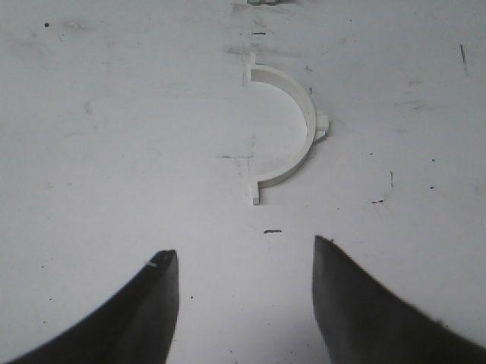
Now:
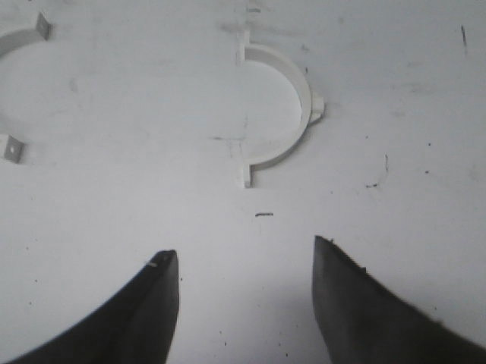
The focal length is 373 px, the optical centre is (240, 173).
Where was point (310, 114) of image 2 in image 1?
[315, 132]
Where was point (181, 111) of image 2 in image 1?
[190, 131]
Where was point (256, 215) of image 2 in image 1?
[264, 232]
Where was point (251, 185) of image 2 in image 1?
[259, 202]
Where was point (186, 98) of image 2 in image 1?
[195, 118]
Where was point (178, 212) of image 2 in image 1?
[188, 229]
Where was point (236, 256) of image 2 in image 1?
[245, 272]
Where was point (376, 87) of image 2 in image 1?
[379, 105]
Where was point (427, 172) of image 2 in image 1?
[431, 188]
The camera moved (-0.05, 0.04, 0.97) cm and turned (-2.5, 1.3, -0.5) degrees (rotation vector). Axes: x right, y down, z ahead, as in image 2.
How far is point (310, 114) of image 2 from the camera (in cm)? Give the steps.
In image 1: (315, 132)
Lens distortion: small
Without the rotation = (315, 132) rotated by (2.5, -1.3, 0.5) degrees = (307, 116)
Parallax in x = 307 - 310 = -3 px, too small to triangulate
Estimated depth ≈ 34.0 cm
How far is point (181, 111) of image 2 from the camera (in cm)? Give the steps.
In image 1: (190, 131)
Lens distortion: small
Without the rotation = (190, 131) rotated by (2.5, -1.3, 0.5) degrees = (181, 114)
Parallax in y = 114 - 111 = 3 px, too small to triangulate
Estimated depth ≈ 35.0 cm
